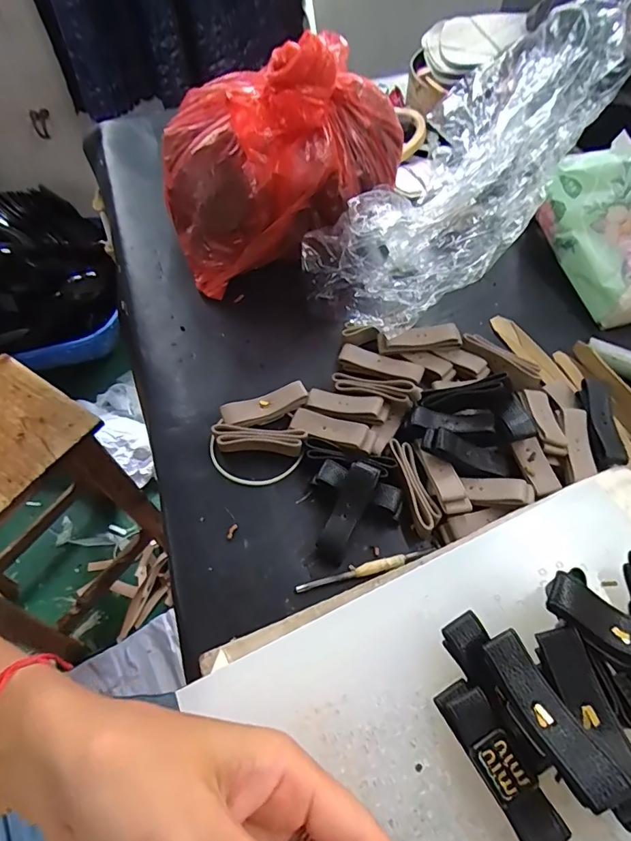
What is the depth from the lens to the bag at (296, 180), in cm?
41.8
